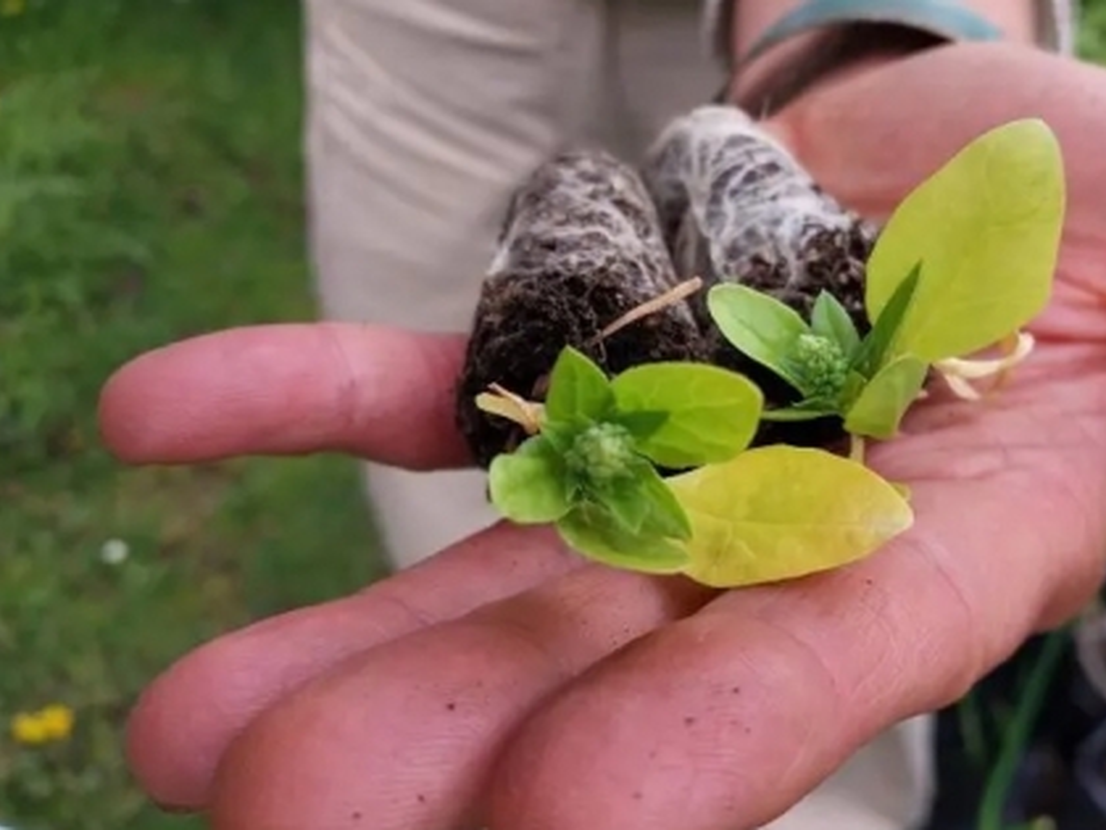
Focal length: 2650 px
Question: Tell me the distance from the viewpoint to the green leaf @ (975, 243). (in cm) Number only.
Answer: 31.7

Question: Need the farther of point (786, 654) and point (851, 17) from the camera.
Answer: point (851, 17)

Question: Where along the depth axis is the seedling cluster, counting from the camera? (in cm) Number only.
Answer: 31.5

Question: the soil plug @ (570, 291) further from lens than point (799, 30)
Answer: No.

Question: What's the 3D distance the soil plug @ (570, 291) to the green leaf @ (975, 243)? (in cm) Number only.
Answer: 5.0

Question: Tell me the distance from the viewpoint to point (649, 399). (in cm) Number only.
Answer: 29.7

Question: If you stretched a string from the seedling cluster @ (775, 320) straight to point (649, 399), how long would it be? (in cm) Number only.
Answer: 2.5

